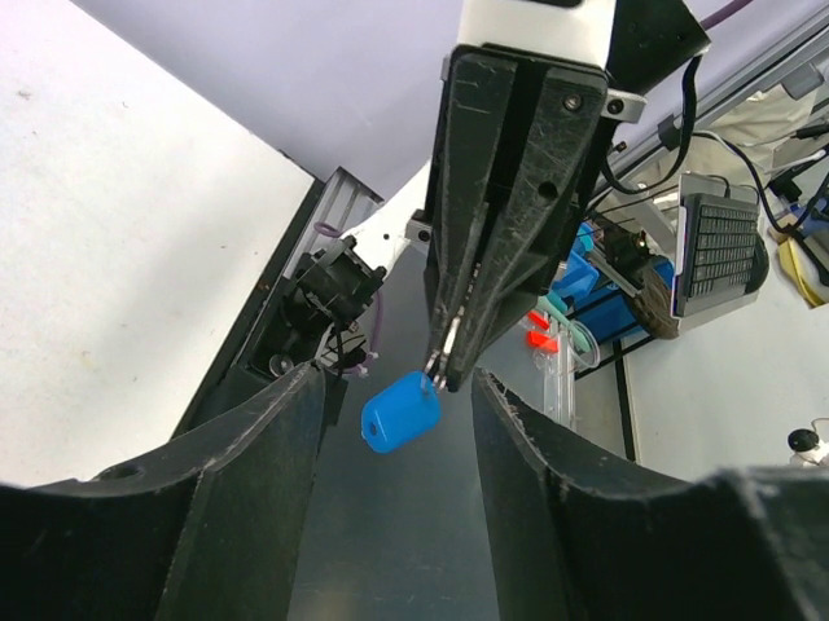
Prompt: What's the distance between the gripper's fingertips and the blue tag at (404, 410)? In centimetres, please. Answer in JSON.
Response: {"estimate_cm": 2.5}

